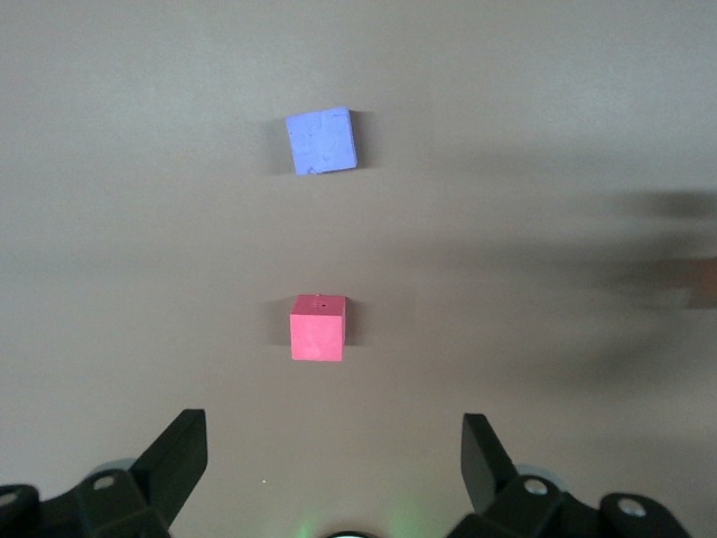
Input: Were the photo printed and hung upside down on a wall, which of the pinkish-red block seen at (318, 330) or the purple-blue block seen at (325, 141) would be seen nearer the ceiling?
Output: the pinkish-red block
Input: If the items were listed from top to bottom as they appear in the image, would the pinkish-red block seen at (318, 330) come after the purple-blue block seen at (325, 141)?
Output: yes
